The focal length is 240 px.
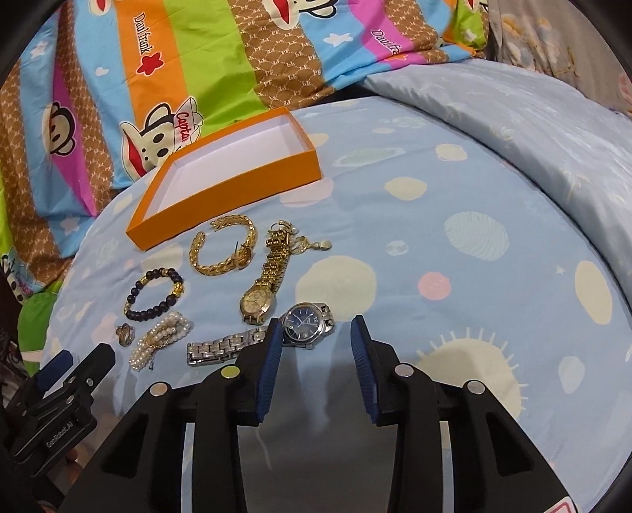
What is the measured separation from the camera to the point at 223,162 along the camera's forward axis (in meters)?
0.298

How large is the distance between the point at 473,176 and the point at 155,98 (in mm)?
586

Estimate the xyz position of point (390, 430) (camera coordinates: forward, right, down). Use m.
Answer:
(0.089, 0.033, 0.075)

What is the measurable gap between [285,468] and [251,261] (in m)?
0.135

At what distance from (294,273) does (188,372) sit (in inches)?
3.68

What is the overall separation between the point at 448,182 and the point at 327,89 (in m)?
0.358

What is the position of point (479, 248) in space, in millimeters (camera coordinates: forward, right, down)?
(134, 105, -11)

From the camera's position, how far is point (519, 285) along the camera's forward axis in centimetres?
11.2

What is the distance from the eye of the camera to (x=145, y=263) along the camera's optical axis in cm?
19.8

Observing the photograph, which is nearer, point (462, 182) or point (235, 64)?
point (462, 182)

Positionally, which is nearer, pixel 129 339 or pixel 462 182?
pixel 129 339

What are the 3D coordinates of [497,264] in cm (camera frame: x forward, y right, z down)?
(12.4, 11.3, -0.1)

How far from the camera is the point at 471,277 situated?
0.406 ft

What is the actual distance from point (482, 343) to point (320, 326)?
8.7cm

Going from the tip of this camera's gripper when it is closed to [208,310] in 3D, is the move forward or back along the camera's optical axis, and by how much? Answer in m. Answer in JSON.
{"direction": "forward", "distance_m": 0.023}

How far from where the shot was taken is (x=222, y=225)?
0.202 metres

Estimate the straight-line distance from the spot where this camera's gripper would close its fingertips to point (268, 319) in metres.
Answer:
0.032

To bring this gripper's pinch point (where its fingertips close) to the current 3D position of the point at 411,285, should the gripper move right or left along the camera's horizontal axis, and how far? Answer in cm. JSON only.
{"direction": "right", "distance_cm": 5.2}

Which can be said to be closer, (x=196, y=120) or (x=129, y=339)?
(x=129, y=339)

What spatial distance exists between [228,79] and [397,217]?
471 millimetres

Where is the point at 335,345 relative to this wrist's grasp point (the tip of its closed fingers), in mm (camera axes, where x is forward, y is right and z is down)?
(-9, 8, 5)

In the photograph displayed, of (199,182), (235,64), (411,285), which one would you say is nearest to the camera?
(411,285)

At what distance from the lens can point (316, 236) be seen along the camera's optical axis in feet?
0.560

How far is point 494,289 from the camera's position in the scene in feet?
0.379

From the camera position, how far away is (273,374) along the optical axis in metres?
0.086

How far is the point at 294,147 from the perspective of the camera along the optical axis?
0.271m

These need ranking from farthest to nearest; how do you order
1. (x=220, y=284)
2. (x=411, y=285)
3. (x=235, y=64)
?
(x=235, y=64) → (x=220, y=284) → (x=411, y=285)
